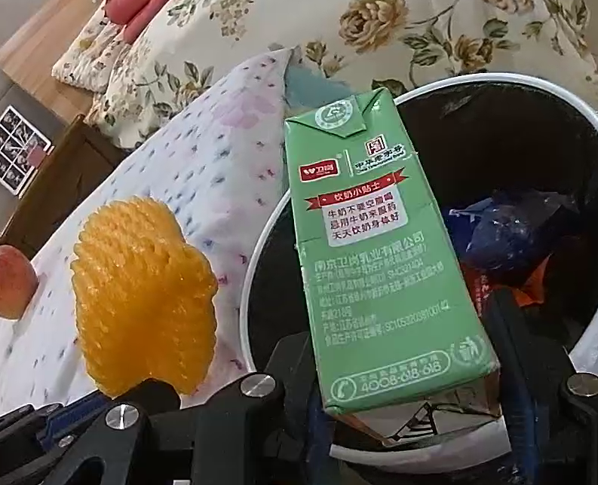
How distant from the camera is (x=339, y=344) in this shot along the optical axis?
8.7 centimetres

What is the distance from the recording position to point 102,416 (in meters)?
0.079

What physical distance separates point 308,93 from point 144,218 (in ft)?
1.133

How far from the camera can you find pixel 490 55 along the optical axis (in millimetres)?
724

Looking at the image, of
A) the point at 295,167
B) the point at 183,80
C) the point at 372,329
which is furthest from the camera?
the point at 183,80

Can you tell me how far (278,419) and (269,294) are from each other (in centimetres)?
17.5

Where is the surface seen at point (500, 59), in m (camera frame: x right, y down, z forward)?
(0.349, -0.324, 0.721)

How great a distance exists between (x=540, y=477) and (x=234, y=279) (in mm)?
207

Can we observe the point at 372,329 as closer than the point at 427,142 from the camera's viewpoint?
Yes

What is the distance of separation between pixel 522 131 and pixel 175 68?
1151mm

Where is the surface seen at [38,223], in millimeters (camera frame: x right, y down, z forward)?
(-872, -30, 1368)

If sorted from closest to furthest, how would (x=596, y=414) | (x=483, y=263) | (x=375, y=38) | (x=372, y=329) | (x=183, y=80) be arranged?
1. (x=596, y=414)
2. (x=372, y=329)
3. (x=483, y=263)
4. (x=375, y=38)
5. (x=183, y=80)

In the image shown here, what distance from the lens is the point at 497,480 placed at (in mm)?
137

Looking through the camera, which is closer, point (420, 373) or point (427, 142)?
point (420, 373)

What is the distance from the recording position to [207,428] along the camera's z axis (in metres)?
0.075

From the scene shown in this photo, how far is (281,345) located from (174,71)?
48.84 inches

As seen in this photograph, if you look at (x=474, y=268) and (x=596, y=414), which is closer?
(x=596, y=414)

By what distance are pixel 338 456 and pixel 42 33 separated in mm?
1999

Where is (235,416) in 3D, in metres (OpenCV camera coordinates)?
(-0.012, 0.031, 0.078)

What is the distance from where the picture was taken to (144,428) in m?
0.078

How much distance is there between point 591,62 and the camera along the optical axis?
0.635m

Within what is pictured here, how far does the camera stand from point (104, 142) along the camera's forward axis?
151.6 centimetres

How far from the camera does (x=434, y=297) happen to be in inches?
3.31
